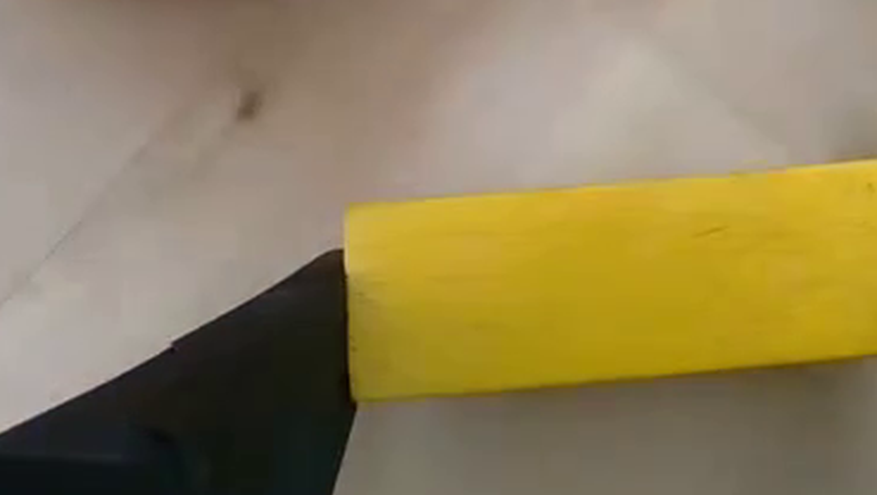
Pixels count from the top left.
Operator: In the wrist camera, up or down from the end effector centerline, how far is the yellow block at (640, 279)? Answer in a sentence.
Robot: For the arm to point straight at the yellow block at (640, 279), its up/down shift in the gripper's own frame is 0.4 in up.
